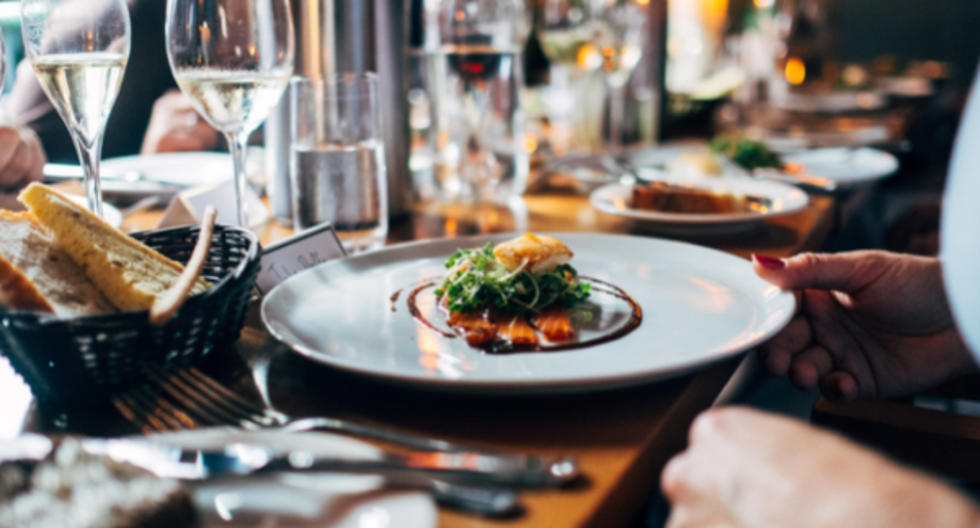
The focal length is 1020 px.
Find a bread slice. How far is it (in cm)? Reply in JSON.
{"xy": [105, 252], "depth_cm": 54.7}
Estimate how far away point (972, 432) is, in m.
0.640
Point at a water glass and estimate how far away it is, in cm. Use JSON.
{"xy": [340, 159], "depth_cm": 82.0}
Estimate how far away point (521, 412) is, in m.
0.514
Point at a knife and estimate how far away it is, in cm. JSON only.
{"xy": [335, 465], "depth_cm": 42.5}
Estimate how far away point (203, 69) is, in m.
0.681
